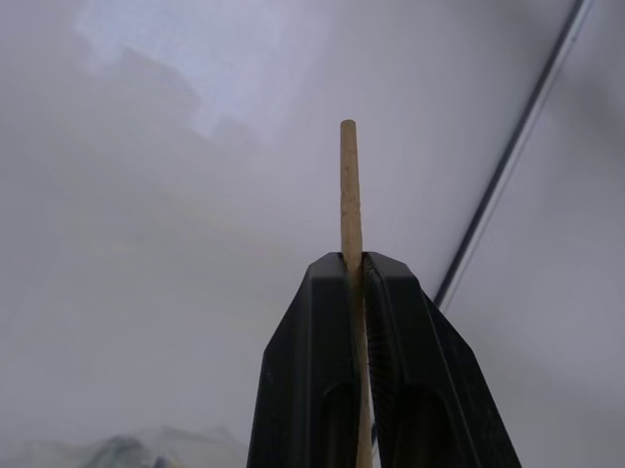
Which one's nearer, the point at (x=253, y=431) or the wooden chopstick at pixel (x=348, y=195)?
The point at (x=253, y=431).
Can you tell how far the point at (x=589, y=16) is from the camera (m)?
Around 0.634 m.
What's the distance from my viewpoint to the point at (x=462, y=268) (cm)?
Around 64.8 cm.
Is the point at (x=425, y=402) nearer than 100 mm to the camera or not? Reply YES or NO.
YES.
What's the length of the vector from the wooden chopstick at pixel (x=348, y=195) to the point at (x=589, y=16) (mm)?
Around 765 mm.
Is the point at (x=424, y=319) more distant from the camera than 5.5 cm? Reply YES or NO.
YES.
